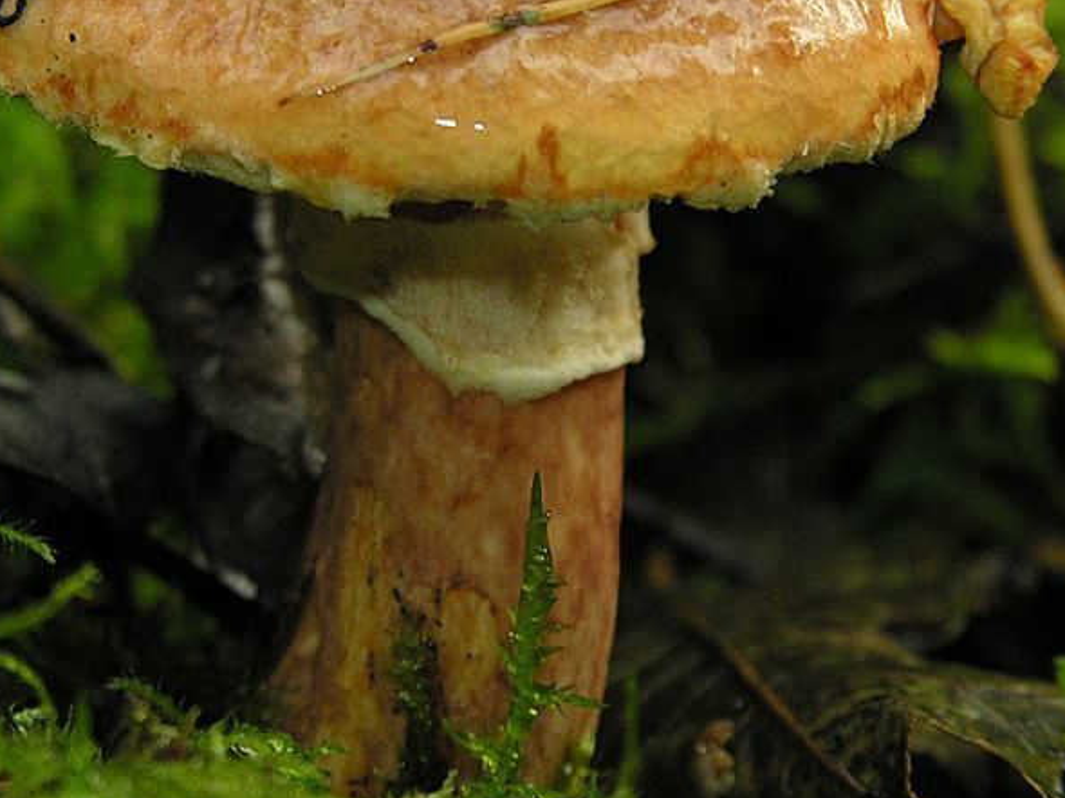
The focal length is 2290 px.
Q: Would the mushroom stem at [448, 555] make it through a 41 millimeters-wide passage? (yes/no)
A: yes
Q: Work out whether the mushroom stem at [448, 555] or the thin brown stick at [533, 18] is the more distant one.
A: the mushroom stem
